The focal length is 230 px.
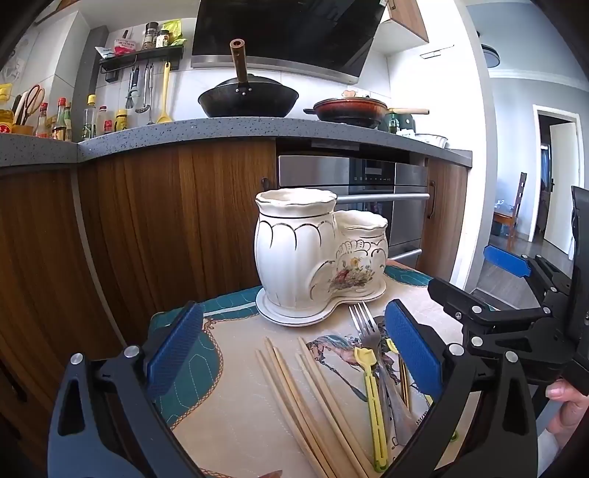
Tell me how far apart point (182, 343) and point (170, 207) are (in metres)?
0.421

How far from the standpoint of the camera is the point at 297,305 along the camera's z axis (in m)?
0.243

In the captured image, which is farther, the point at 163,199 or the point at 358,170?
the point at 358,170

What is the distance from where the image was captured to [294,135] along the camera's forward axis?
46.1cm

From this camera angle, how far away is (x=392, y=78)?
113.4 cm

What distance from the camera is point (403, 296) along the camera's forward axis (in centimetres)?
30.7

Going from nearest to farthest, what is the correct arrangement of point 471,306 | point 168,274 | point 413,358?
point 413,358, point 471,306, point 168,274

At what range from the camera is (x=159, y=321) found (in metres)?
0.259

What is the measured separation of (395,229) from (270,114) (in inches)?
22.98

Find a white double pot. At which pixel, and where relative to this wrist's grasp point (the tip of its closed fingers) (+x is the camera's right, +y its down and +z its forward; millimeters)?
(313, 254), offset (21, -22, 85)

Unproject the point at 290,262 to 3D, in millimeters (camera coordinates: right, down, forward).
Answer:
(-1, 20, 216)

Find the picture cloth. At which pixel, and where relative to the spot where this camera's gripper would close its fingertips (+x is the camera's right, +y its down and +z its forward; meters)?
(228, 397), offset (-0.056, 0.105, 0.032)

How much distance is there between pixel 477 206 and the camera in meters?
0.872

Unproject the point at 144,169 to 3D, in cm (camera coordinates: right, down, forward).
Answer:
(-30.3, -14.8, 37.9)

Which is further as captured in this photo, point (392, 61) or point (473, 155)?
point (392, 61)

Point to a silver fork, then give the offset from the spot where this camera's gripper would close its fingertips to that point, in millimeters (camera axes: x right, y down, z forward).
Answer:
[364,324], offset (92, 68, 128)

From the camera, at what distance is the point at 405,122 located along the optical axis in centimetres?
104.3

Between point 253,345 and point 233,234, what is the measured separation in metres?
0.317

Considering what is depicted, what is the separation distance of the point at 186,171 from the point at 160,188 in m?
0.066

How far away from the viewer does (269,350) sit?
8.77 inches
